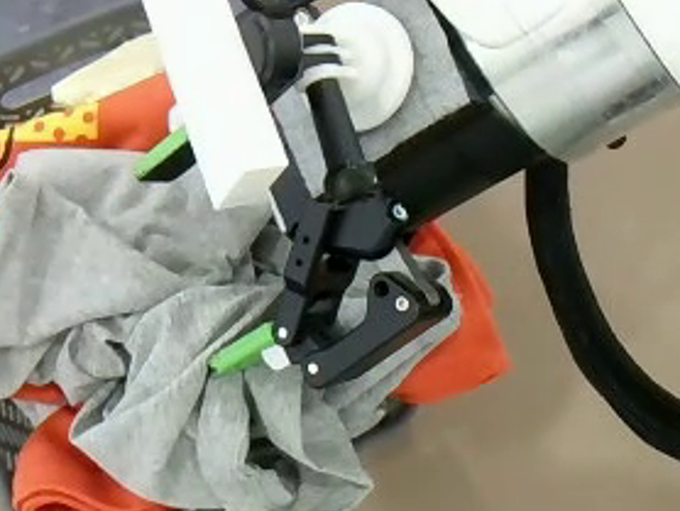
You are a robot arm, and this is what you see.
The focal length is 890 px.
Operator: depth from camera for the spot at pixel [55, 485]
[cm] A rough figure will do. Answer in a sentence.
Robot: The camera is separated from the spot at pixel [55, 485] by 40 cm.
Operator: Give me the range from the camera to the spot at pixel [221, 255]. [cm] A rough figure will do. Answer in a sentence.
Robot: The estimated depth of the spot at pixel [221, 255] from the camera is 42 cm.
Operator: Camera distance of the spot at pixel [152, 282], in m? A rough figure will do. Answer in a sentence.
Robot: From where the picture was taken, the spot at pixel [152, 282] is about 0.40 m away.
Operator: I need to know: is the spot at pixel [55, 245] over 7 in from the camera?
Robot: yes
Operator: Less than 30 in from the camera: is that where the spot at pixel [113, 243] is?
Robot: yes
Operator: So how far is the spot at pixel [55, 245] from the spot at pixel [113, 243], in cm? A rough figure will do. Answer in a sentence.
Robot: The vector from the spot at pixel [55, 245] to the spot at pixel [113, 243] has a length of 3 cm.
